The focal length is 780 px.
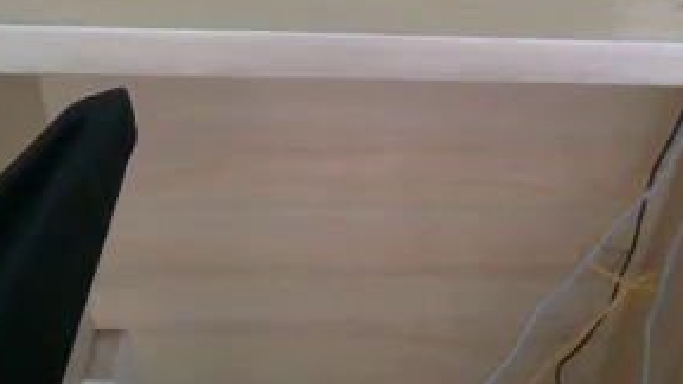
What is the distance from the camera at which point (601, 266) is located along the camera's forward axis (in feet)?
3.28

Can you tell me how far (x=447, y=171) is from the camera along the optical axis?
0.91 meters

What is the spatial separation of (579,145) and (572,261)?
0.19 metres

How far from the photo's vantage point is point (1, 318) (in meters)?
0.09

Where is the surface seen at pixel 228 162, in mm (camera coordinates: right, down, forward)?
(-129, -34, 881)

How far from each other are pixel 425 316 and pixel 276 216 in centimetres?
27.5

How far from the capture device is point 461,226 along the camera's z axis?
3.164ft

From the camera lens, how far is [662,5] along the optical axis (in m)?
0.30

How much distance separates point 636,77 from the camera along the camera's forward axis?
0.925ft

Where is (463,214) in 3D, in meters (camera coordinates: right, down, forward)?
(0.150, 0.028, 0.952)

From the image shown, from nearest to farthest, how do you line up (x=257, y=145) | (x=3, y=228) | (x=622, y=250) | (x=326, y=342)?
(x=3, y=228), (x=257, y=145), (x=622, y=250), (x=326, y=342)

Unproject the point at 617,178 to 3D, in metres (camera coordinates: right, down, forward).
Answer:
(0.336, -0.015, 0.923)

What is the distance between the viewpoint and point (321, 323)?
1073 millimetres

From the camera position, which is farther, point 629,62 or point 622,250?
point 622,250

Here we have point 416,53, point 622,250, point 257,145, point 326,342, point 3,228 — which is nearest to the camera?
point 3,228

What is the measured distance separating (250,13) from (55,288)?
19.5 cm

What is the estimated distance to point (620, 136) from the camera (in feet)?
2.89

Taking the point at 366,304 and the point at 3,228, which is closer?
the point at 3,228

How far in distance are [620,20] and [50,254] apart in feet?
0.82

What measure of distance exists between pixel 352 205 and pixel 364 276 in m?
0.13

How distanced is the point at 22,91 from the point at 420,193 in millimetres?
452

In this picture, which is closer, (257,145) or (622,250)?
(257,145)

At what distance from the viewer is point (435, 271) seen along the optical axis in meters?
1.02
